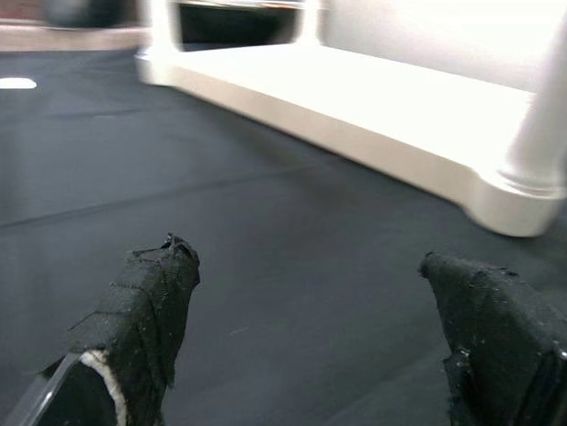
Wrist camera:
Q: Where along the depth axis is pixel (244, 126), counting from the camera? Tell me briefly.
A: Somewhere near 39.1 cm.
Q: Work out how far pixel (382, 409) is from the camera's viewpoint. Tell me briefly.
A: Around 13.8 cm.
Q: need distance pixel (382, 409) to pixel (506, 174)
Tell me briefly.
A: 17.7 cm or so.
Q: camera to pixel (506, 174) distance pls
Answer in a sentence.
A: I'd say 24.0 cm.
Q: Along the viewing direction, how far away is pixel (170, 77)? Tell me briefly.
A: About 50.8 cm from the camera.
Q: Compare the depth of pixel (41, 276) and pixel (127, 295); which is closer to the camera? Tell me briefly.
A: pixel (127, 295)
